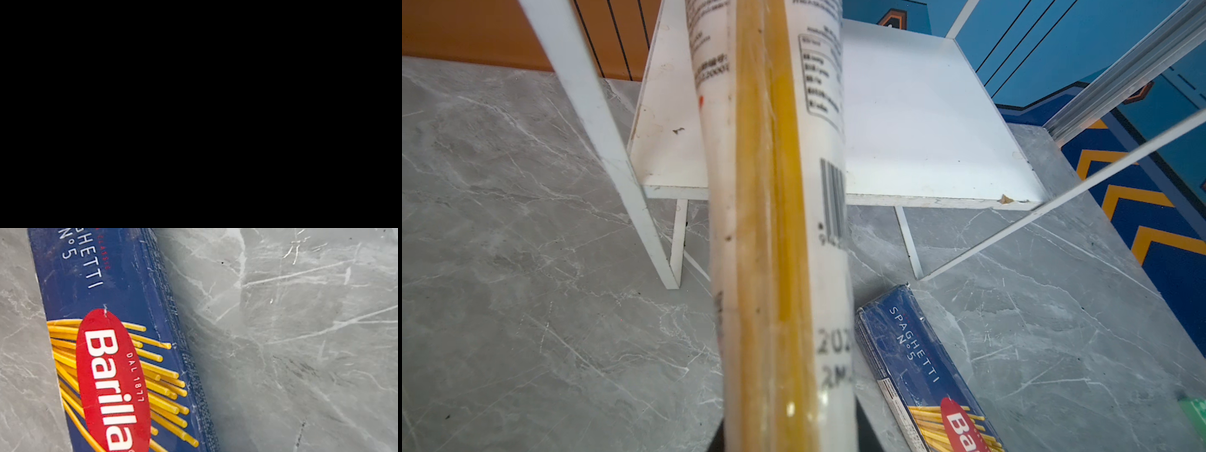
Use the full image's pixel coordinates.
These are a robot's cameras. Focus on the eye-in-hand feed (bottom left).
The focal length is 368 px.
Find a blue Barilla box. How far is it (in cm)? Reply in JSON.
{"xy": [121, 379], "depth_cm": 18.3}
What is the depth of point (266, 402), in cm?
21.2
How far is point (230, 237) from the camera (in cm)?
24.6
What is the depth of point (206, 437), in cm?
18.0
